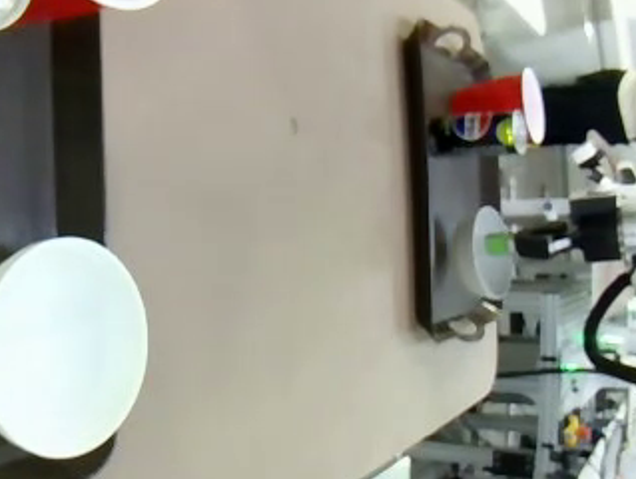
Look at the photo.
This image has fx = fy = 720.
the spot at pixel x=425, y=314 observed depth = 33.2 inches
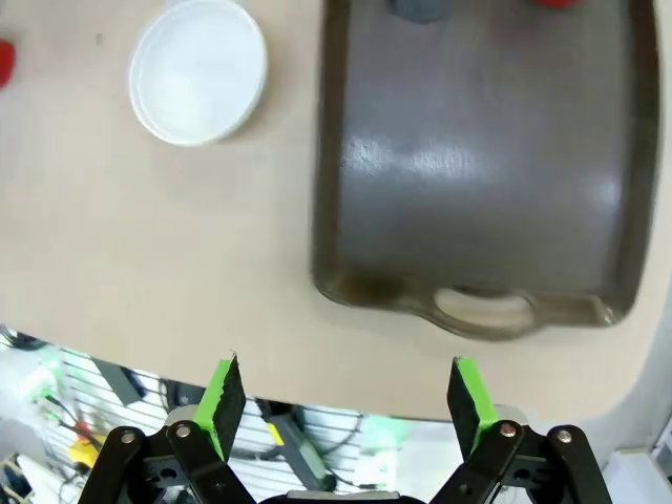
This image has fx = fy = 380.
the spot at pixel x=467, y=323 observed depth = 11.4 inches
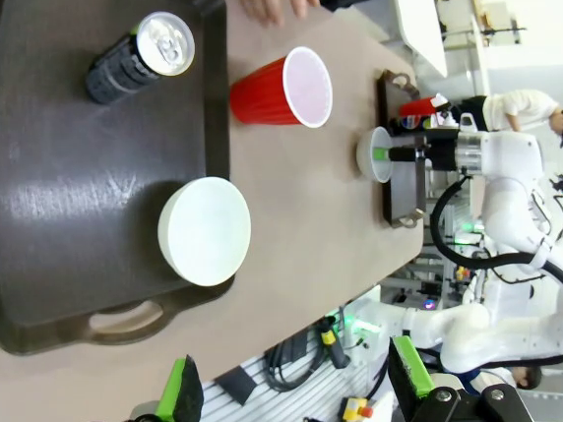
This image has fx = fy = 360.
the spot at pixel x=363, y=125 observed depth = 29.4 inches
